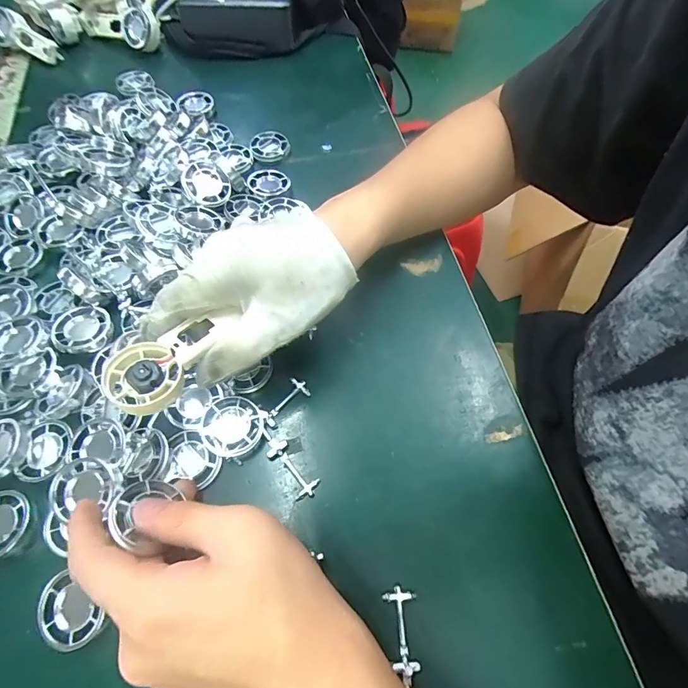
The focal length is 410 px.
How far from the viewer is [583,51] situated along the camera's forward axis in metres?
0.279

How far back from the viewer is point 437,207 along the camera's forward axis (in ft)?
1.029

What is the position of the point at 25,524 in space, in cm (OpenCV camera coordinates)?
(-18.9, 10.7, 24.3)

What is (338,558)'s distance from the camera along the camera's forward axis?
0.240 metres

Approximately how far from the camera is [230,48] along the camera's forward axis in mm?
490

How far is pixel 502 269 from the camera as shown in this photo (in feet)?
4.023

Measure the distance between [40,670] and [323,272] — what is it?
260 mm

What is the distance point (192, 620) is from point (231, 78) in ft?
1.727

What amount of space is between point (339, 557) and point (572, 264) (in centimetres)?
88.1

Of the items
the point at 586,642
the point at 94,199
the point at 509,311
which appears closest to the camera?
the point at 586,642

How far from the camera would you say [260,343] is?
0.764 feet

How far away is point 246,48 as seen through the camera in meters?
0.494

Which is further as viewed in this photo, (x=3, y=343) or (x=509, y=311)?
(x=509, y=311)

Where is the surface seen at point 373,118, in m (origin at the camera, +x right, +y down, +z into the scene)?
(0.032, -0.244, 0.442)

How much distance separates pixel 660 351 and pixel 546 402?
5.02 inches

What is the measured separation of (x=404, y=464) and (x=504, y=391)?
0.091m

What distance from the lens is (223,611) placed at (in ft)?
0.552

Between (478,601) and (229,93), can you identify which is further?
(229,93)

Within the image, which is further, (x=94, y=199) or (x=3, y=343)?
(x=94, y=199)

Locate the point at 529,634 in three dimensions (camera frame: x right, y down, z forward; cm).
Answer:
(10.4, 16.3, 22.9)

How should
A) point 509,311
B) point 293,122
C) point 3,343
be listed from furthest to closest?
point 509,311 → point 293,122 → point 3,343

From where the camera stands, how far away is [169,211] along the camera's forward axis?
0.335 metres

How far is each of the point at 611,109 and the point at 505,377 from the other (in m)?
0.191
